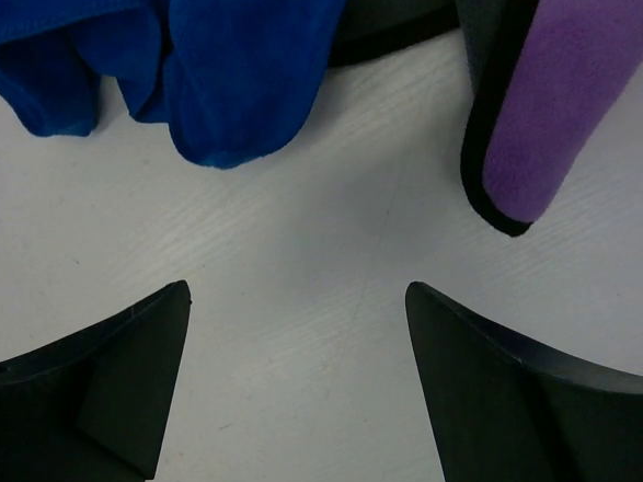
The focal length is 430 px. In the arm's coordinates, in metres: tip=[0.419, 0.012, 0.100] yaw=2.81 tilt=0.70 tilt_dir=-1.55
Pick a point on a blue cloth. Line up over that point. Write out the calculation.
Blue cloth: pixel (218, 54)
Going straight down, the gripper lands at: (344, 239)
Gap right in the image ≈ -0.046 m
Gap up in the image ≈ 0.087 m
Image right, in the arm's axes = (cos(yaw), sin(yaw)) = (cos(2.81), sin(2.81)) = (-0.946, 0.326)
Image up, in the arm's axes = (-sin(yaw), cos(yaw)) = (-0.326, -0.946)
Move = gap right * image right + gap up * image up = -0.046 * (-0.946, 0.326) + 0.087 * (-0.326, -0.946) = (0.015, -0.097) m
New position = tip + move = (0.419, 0.012) + (0.015, -0.097) = (0.434, -0.085) m
Distance to move = sqrt(0.015^2 + (-0.097)^2) = 0.098 m
Lined up to begin with (within 0.02 m)? 0.098 >= 0.02, so no
